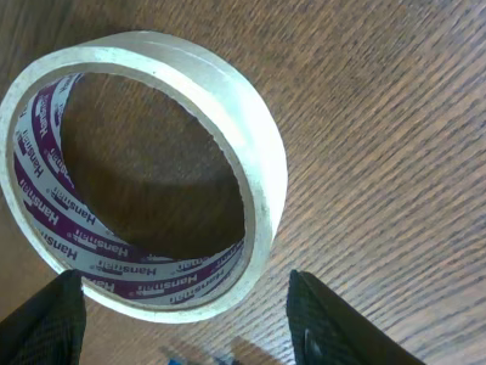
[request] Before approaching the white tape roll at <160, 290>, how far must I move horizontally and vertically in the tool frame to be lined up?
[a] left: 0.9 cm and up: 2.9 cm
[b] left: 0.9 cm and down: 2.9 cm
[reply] [b]
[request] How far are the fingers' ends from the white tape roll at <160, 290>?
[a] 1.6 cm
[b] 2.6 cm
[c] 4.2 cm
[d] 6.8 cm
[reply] [c]
